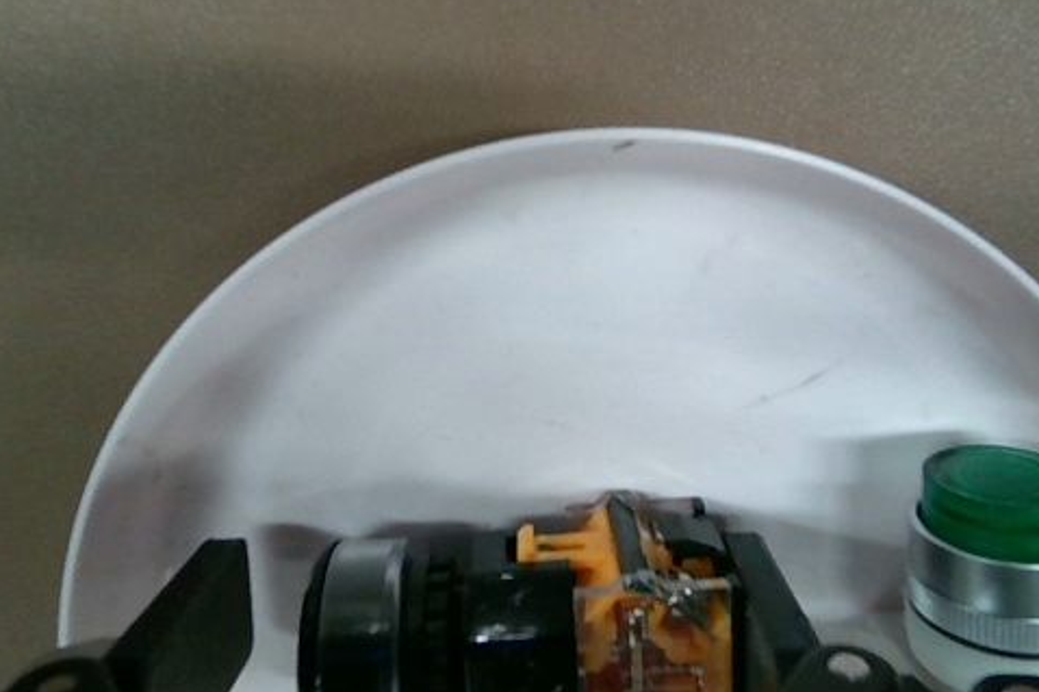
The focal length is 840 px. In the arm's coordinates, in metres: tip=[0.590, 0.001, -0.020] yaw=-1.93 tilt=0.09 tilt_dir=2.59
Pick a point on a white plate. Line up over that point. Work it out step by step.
White plate: at (521, 328)
Where the gripper would land: (487, 559)
Gap right in the image ~ 0.008 m
Gap up in the image ~ 0.050 m
Image right, in the arm's axes = (cos(yaw), sin(yaw)) = (cos(-1.93), sin(-1.93)) = (-0.352, -0.936)
Image up, in the arm's axes = (-sin(yaw), cos(yaw)) = (0.936, -0.352)
Move = gap right * image right + gap up * image up = 0.008 * (-0.352, -0.936) + 0.050 * (0.936, -0.352) = (0.044, -0.025) m
Goal = tip + move = (0.590, 0.001) + (0.044, -0.025) = (0.634, -0.024) m
Distance to move = sqrt(0.044**2 + (-0.025)**2) = 0.051 m
Lined up before moving (within 0.02 m)? 0.051 >= 0.02, so no
